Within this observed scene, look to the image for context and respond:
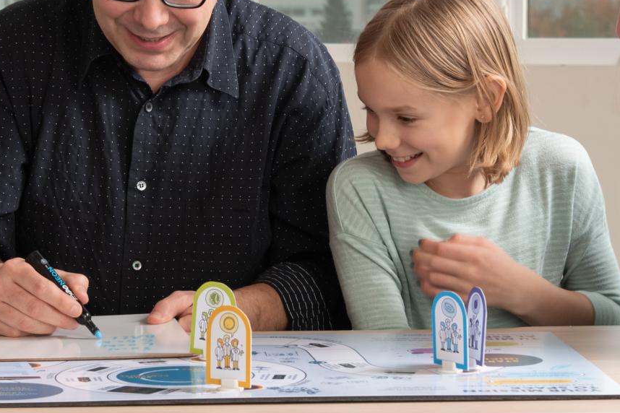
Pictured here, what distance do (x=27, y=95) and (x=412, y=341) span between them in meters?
0.70

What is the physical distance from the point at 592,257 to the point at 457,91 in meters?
0.29

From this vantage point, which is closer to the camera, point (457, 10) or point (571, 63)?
point (457, 10)

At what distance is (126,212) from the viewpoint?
5.83 feet

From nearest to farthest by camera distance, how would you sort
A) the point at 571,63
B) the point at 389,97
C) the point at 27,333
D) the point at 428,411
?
1. the point at 428,411
2. the point at 27,333
3. the point at 389,97
4. the point at 571,63

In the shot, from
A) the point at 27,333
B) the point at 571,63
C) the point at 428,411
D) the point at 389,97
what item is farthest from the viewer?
the point at 571,63

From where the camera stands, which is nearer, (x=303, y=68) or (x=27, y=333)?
(x=27, y=333)

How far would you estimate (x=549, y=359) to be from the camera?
1.31m

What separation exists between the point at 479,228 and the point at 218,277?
37cm

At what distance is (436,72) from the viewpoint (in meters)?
1.65

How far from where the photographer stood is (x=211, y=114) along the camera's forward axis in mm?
1809

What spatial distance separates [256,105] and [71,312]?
0.55 metres

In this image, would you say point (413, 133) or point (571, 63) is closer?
point (413, 133)

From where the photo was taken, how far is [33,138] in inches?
70.6

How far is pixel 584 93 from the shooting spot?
3197 mm

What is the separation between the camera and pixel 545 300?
1.59m

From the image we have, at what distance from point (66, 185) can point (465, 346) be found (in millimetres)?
735

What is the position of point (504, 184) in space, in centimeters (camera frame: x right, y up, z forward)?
(26, 3, 172)

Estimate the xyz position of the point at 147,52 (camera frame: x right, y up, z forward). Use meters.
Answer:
(-0.22, 0.21, 1.72)

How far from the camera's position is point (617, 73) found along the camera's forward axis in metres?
3.18

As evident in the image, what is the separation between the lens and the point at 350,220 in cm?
169

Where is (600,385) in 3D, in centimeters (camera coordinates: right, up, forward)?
(27, -16, 118)

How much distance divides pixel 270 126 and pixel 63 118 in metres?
0.29
